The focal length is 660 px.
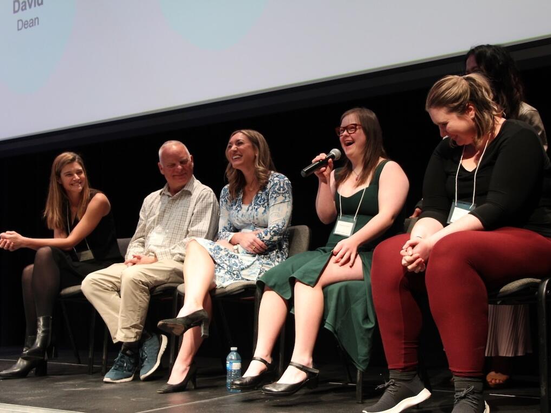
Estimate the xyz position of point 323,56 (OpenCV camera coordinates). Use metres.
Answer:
(0.22, -0.71, 3.11)

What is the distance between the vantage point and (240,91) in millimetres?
3369

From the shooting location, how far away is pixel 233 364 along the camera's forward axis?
2.59 meters

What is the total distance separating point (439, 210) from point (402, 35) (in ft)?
3.51

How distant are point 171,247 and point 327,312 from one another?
1100mm

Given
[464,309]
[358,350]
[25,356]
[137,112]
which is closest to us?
[464,309]

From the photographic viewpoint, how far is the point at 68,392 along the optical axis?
8.55ft

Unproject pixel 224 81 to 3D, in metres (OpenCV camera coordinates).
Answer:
(-0.26, -0.65, 3.43)

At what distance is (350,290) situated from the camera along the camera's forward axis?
7.53 ft

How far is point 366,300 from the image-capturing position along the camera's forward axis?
2.27 meters

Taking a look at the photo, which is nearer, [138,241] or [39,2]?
[138,241]

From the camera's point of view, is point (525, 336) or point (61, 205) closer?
point (525, 336)

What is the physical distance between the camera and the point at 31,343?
3101mm

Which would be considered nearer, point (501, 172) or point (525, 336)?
point (501, 172)

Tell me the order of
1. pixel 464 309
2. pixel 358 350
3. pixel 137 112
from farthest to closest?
pixel 137 112
pixel 358 350
pixel 464 309

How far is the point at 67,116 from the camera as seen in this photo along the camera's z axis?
4.03 m

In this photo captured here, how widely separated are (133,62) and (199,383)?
189 centimetres

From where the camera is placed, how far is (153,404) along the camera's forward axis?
228 centimetres

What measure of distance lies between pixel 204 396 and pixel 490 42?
1785 mm

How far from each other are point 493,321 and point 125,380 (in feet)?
5.08

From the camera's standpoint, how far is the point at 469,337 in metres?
1.75

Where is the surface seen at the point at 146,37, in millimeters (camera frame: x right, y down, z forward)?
(-723, -945, 3721)

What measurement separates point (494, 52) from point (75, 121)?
256 centimetres
